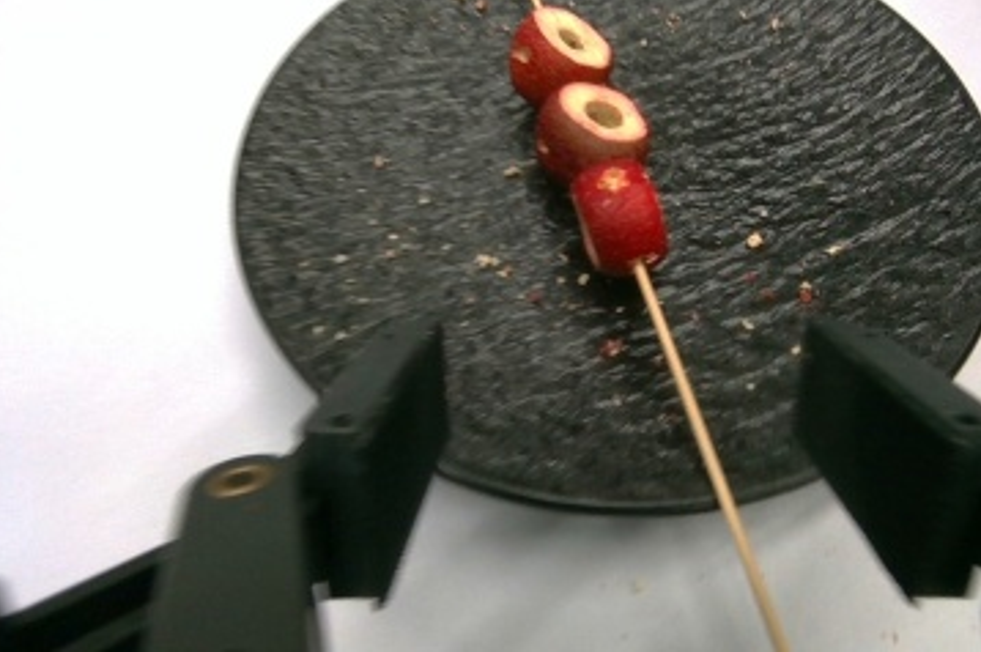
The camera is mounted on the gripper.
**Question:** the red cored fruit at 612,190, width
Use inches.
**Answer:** Approximately 0.7 in.

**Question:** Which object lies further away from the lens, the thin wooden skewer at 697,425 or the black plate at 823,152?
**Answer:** I think the black plate.

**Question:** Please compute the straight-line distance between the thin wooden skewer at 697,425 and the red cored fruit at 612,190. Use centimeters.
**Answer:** Roughly 5.7 cm.

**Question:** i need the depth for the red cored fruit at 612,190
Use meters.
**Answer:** The red cored fruit at 612,190 sits about 0.139 m away.

